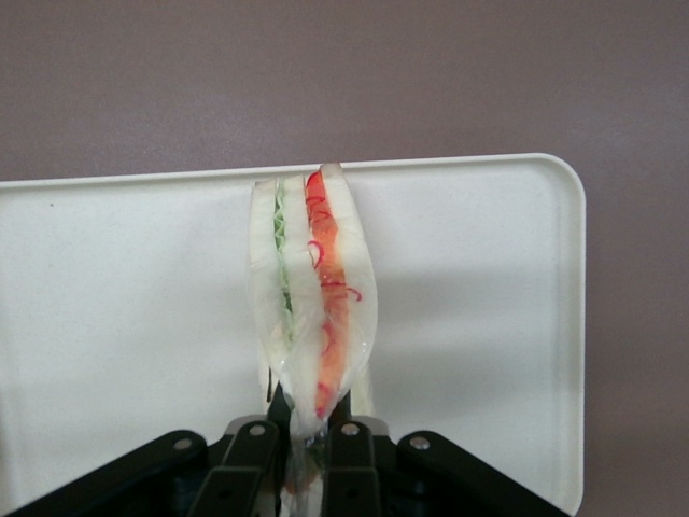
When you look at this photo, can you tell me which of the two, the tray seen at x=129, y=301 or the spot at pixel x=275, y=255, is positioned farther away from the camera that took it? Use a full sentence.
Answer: Between the tray seen at x=129, y=301 and the spot at pixel x=275, y=255, the greater distance from the camera belongs to the tray seen at x=129, y=301.
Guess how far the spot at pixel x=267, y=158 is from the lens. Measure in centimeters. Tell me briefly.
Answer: The depth of the spot at pixel x=267, y=158 is 25.3 centimetres.
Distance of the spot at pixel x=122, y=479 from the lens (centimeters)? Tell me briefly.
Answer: The depth of the spot at pixel x=122, y=479 is 9.6 centimetres.
